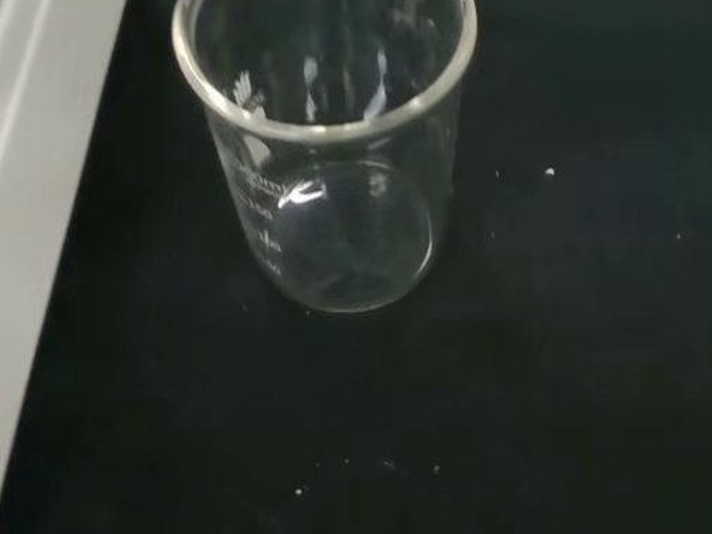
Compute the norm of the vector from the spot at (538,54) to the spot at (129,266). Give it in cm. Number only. 16.1
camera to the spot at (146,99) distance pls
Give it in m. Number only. 0.307
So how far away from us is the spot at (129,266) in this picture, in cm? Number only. 27.7
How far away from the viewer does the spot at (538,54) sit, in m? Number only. 0.310
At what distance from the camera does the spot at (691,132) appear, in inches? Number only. 11.5
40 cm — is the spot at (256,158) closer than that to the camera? yes
